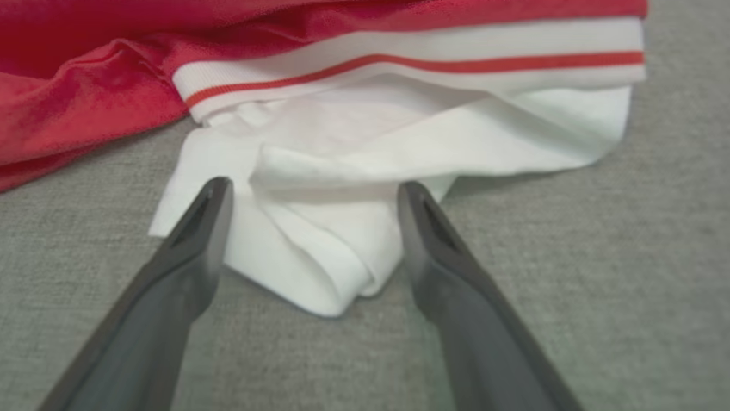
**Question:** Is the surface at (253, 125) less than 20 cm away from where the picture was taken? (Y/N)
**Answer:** Y

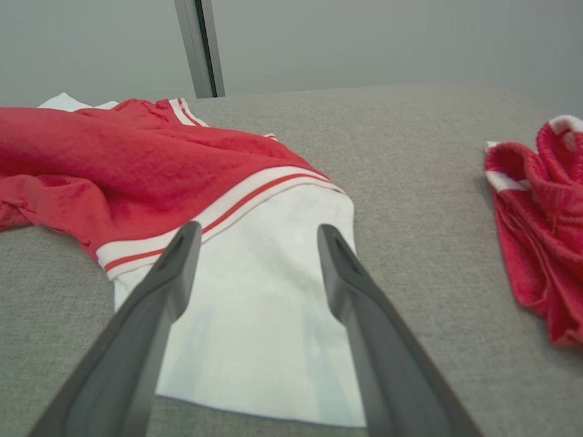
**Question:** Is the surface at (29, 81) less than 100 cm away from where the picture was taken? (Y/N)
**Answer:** Y

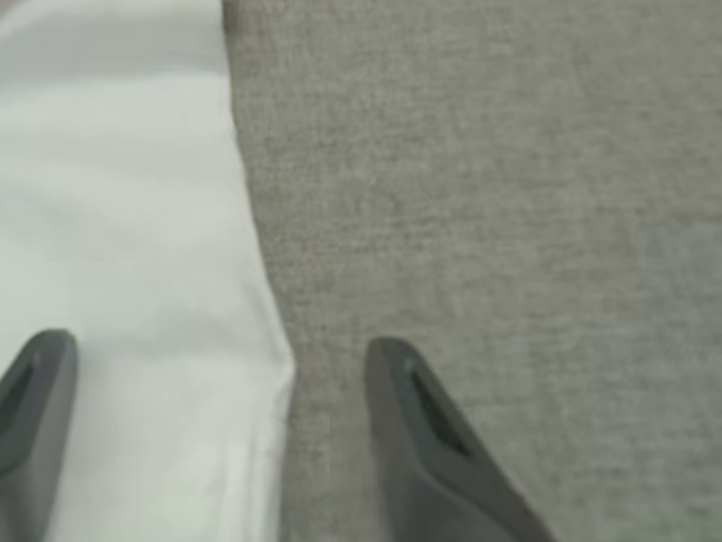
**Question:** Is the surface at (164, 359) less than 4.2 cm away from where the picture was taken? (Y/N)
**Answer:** N

